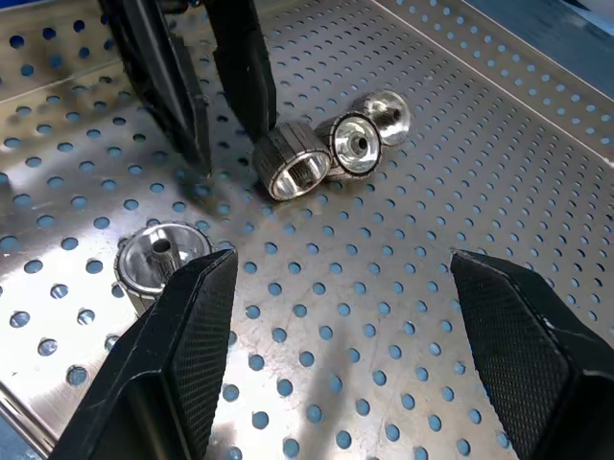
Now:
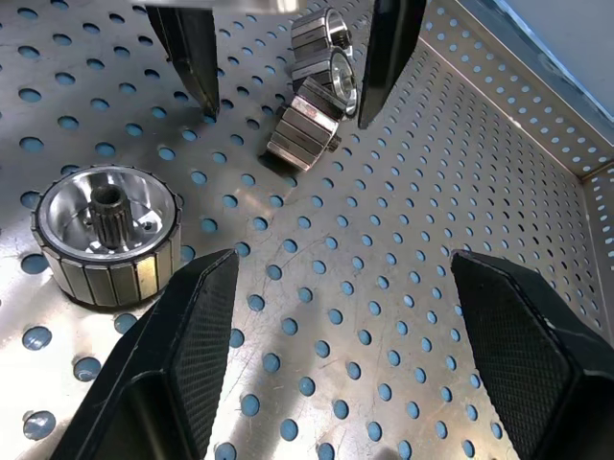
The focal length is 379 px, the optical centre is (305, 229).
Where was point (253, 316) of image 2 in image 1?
[275, 346]
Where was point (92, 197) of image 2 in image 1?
[152, 248]
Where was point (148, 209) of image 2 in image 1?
[194, 253]
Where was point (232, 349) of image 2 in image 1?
[253, 371]
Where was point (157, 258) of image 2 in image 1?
hidden
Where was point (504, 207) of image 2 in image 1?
[579, 261]
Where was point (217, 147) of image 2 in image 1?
[266, 202]
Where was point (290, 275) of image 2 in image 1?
[314, 314]
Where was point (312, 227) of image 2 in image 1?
[343, 273]
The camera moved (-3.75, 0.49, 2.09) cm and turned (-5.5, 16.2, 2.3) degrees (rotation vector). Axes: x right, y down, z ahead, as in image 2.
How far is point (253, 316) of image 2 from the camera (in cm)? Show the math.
Same point in image 1: (275, 346)
Lens distortion: small
Without the rotation = (275, 346) rotated by (5.5, -16.2, -2.3) degrees = (168, 316)
Shift in x = 168 - 253 = -85 px
Pixels from centre = 168 - 305 = -137 px
Depth = (focal length * move right - pixels from centre * move ahead) / shift = (379 * (-3.75) - (-137) * 2.09) / (-85) = (-1421.25 - (-286.33)) / (-85) = -1134.92 / (-85) = 13.4 cm
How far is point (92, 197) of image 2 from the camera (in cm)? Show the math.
Same point in image 1: (152, 248)
Lens distortion: small
Without the rotation = (152, 248) rotated by (5.5, -16.2, -2.3) degrees = (8, 221)
Shift in x = 8 - 92 = -84 px
Pixels from centre = 8 - 305 = -297 px
Depth = (focal length * move right - pixels from centre * move ahead) / shift = (379 * (-3.75) - (-297) * 2.09) / (-84) = (-1421.25 - (-620.73)) / (-84) = -800.52 / (-84) = 9.5 cm
